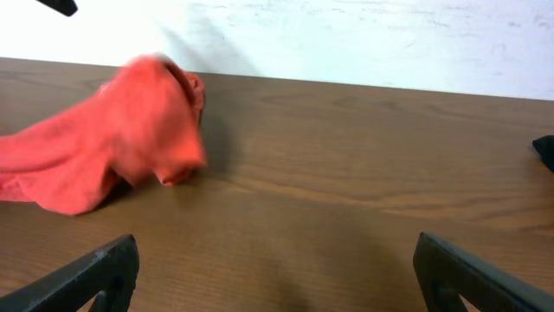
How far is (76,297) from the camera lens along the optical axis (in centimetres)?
6.7

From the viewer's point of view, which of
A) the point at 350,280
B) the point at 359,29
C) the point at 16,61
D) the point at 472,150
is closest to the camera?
the point at 350,280

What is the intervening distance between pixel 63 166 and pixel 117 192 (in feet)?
0.207

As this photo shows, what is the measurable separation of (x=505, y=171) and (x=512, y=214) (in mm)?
85

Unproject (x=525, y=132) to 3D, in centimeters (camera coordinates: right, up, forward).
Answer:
(39.9, 3.6, 44.2)

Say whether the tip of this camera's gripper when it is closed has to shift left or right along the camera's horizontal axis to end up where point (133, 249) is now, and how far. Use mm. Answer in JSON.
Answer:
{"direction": "left", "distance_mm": 47}

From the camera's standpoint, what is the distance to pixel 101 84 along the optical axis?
1.939ft

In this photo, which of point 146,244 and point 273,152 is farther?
point 273,152

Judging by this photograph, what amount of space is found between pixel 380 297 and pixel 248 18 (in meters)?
0.523

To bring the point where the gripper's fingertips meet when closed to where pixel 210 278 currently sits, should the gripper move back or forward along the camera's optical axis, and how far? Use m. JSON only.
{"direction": "forward", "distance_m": 0.156}

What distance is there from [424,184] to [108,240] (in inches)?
14.35

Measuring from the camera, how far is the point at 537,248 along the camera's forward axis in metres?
0.275

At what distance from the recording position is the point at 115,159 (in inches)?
11.87

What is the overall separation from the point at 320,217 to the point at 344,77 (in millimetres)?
374

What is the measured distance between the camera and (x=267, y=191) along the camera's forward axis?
1.109 feet

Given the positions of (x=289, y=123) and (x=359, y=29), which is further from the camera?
(x=359, y=29)

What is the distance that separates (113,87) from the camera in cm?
30.3

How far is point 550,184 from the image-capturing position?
34.8 centimetres

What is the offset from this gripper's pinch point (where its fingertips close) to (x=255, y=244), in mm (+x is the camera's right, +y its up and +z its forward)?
(-18, -55, 184)

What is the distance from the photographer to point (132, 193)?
0.336 m

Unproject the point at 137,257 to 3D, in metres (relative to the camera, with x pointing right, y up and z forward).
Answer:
(-0.048, -0.036, 0.097)

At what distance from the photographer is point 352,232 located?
0.291 metres

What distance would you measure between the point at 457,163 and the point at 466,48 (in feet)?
0.856

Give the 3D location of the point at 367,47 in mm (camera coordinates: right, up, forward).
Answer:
(180, 208, 541)

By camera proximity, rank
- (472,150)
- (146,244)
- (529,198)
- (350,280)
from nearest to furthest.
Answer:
(350,280)
(146,244)
(529,198)
(472,150)

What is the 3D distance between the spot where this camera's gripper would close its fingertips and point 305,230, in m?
0.205

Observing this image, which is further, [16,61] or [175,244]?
[16,61]
